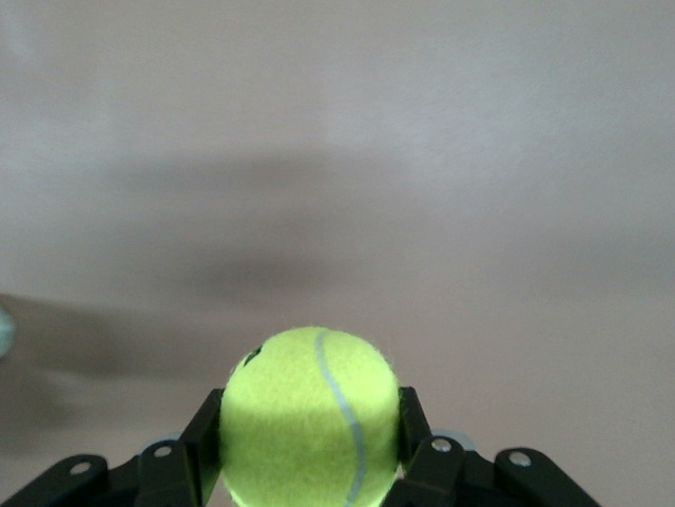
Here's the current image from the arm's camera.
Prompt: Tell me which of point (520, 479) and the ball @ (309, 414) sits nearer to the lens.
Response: point (520, 479)

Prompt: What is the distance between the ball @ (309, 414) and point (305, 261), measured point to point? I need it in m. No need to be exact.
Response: 0.29 m

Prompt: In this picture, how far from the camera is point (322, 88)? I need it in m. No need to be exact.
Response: 0.37 m

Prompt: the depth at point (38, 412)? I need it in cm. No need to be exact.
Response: 47 cm

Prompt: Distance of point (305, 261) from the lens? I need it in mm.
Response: 409 mm

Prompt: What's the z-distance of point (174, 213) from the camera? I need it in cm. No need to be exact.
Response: 40 cm

